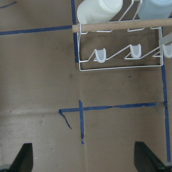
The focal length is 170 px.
> Work out how far the gripper fingertips are from the rack at (100, 55). I need it in cm. No need to be exact. Just the number.
20
